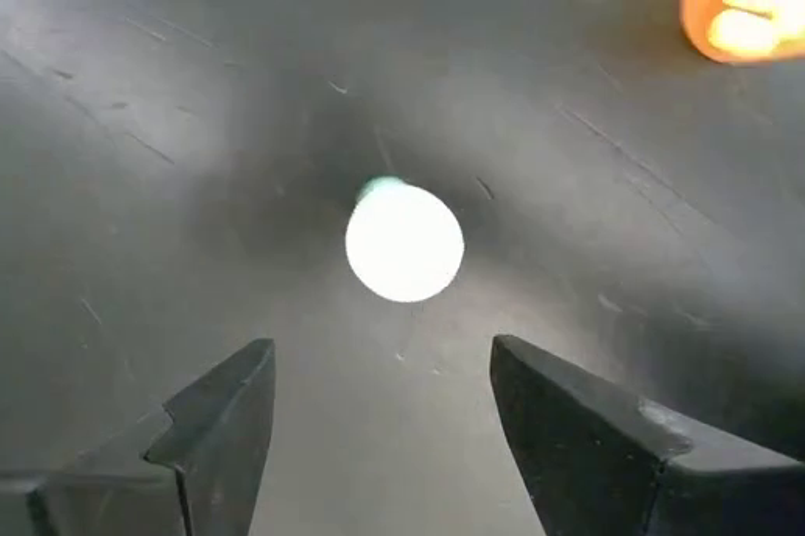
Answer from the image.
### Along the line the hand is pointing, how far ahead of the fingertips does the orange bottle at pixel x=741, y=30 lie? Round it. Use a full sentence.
The forward offset of the orange bottle at pixel x=741, y=30 from the gripper's fingertips along the approach axis is 8 centimeters.

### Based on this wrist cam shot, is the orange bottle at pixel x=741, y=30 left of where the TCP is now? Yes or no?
No.

